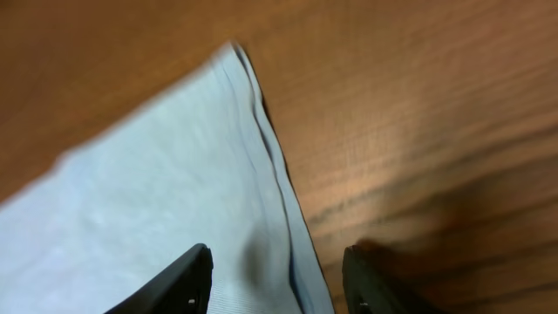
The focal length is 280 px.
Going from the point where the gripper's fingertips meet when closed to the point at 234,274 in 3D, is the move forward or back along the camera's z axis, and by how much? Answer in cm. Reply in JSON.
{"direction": "forward", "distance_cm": 2.6}

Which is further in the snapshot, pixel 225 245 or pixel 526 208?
pixel 225 245

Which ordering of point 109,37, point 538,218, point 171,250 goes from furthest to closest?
point 109,37
point 171,250
point 538,218

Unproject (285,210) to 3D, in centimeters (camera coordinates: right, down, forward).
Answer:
(0.4, 2.3, 11.7)

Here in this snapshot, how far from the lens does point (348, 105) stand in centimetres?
11.4

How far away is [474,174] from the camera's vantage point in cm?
9.3

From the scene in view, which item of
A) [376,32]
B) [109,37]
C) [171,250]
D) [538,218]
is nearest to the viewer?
[538,218]

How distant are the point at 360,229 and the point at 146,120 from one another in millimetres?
126

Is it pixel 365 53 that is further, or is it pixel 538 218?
pixel 365 53

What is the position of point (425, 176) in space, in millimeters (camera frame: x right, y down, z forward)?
(53, 7, 99)

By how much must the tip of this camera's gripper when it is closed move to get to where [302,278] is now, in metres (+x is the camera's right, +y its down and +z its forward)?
(0.011, 0.013, 0.015)

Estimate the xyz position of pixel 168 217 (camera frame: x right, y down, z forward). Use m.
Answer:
(-0.053, 0.031, 0.140)

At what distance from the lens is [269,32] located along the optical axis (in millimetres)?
135

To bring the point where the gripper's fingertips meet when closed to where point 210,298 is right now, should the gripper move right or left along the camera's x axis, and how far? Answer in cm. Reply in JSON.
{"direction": "left", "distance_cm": 2.9}

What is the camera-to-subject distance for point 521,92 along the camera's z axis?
0.301ft

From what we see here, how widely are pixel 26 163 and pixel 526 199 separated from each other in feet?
0.909

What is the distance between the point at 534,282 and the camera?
0.273 ft

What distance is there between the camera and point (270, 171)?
0.402 feet

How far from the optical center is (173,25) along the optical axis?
0.162 metres

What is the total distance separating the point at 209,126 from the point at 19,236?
16.1cm

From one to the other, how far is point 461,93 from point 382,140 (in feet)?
0.102

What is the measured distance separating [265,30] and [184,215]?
3.84 inches

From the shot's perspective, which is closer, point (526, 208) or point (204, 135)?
point (526, 208)

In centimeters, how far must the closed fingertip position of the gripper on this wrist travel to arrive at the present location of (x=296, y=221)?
2.3

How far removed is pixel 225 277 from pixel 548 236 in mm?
114

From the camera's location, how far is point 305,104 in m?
0.122

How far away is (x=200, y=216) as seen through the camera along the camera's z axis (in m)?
0.133
